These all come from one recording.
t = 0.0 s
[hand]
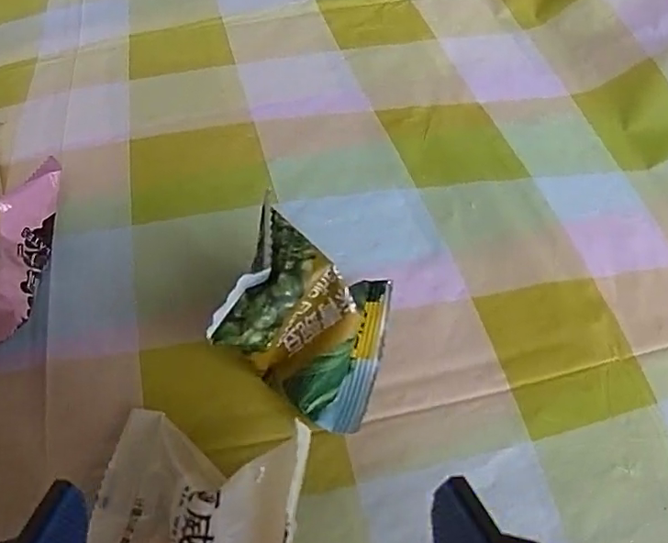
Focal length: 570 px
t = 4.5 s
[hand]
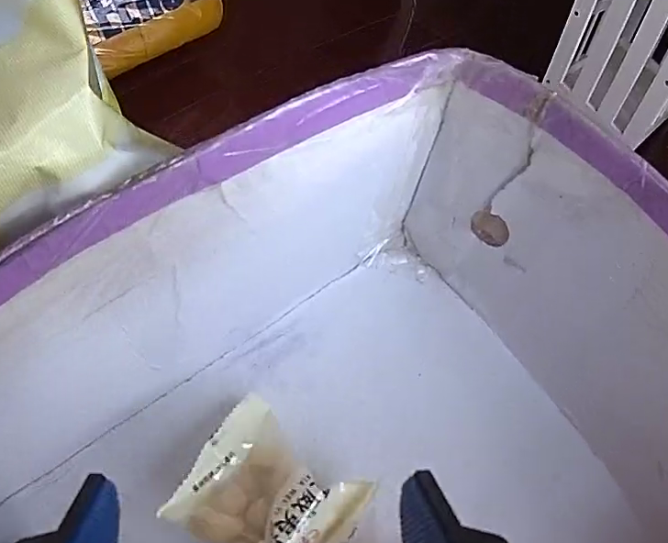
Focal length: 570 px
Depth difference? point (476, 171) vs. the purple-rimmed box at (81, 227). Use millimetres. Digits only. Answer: 78
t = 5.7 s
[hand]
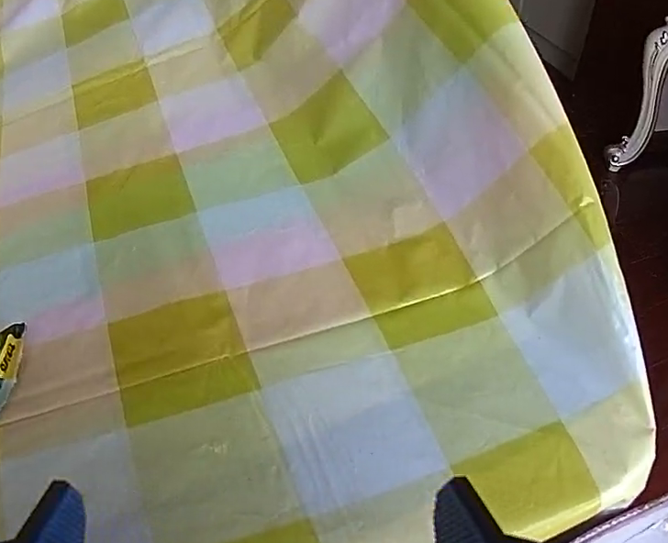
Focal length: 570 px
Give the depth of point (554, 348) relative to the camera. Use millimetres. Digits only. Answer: 242
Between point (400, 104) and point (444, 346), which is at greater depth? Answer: point (400, 104)
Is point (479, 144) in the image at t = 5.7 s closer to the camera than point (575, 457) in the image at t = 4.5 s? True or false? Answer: false
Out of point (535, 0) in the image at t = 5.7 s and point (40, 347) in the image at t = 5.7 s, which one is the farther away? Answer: point (535, 0) in the image at t = 5.7 s
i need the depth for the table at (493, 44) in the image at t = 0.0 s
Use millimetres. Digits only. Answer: 302
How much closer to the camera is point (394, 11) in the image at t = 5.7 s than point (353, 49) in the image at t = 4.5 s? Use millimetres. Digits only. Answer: 795
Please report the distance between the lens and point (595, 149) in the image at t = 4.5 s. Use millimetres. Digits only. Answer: 168
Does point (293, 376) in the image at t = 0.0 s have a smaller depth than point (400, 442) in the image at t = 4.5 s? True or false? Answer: true
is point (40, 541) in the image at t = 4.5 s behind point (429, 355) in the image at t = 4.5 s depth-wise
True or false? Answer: false
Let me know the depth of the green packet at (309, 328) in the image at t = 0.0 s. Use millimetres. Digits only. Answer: 153
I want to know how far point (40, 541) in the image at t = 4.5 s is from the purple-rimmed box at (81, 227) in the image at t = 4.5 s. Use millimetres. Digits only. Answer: 82
